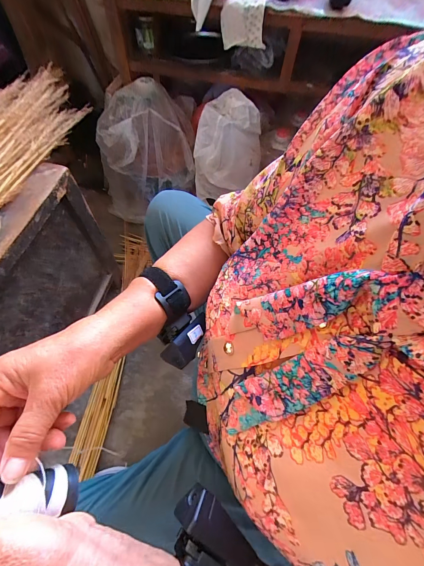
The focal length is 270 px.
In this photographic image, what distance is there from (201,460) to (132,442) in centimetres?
48.6

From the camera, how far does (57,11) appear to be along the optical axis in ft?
3.740

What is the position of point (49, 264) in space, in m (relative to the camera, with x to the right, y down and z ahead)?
(-0.371, -0.041, 0.618)

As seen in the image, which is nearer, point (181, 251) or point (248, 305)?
point (248, 305)

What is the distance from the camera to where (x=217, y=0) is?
691mm

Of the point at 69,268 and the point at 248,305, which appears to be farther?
the point at 69,268

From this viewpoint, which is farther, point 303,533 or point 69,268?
point 69,268

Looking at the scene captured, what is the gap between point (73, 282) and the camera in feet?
2.398

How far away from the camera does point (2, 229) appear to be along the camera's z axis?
49.9cm

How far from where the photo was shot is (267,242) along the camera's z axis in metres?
0.254

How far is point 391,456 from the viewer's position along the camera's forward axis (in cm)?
14.6

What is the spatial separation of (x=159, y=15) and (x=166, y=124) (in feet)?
0.894

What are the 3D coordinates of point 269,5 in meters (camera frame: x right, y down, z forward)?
(0.141, -0.679, 0.663)

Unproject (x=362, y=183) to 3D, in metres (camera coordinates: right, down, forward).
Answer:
(0.101, -0.066, 0.181)

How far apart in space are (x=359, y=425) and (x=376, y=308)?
73mm

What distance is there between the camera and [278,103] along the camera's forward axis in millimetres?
975

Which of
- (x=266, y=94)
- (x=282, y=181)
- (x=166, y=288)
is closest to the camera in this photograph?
(x=282, y=181)

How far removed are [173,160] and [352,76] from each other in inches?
31.81

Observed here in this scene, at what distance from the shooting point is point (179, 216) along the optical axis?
57.2 centimetres

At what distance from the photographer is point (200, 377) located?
1.292 feet

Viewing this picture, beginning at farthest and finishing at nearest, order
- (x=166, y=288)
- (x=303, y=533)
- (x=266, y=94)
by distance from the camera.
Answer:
(x=266, y=94) → (x=166, y=288) → (x=303, y=533)

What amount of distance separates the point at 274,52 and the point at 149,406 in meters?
1.111

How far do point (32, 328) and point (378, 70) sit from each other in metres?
0.705
